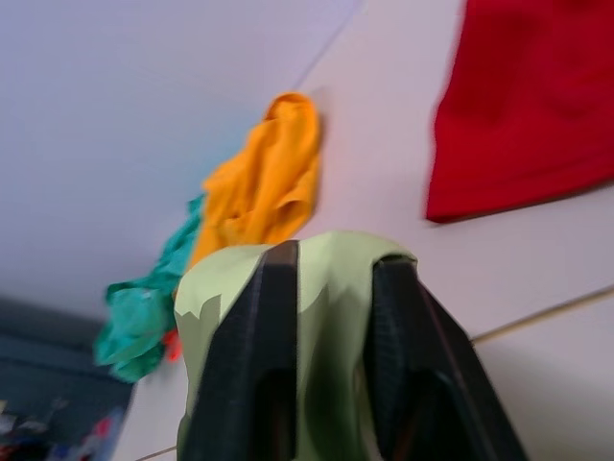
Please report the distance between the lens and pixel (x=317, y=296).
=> Depth: 7.4 cm.
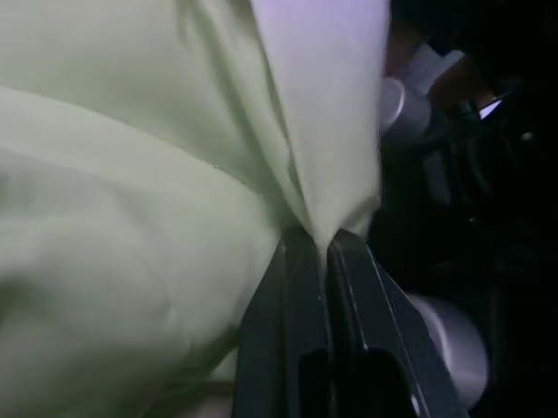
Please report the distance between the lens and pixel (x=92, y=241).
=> Depth: 6.5 cm.
